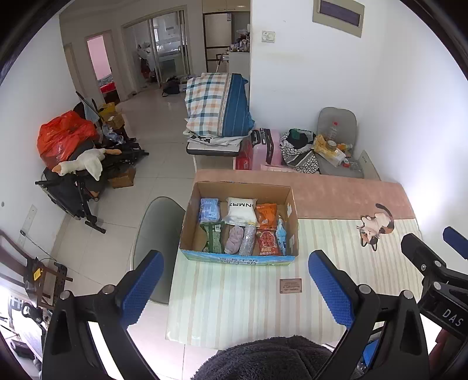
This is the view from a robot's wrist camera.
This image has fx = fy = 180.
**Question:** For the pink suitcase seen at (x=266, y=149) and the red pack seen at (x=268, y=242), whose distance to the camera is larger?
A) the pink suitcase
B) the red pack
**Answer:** A

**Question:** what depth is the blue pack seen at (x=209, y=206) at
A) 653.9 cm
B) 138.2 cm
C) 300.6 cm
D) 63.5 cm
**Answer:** D

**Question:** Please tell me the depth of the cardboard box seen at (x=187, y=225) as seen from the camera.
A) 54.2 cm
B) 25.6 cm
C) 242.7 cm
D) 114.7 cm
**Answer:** A

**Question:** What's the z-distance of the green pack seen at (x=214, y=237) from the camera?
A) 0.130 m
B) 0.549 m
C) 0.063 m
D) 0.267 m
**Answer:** B

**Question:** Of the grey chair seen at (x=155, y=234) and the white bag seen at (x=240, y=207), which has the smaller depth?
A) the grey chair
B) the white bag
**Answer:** A

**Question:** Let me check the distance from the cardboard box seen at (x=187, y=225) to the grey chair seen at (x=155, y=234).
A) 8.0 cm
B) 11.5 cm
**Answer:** B

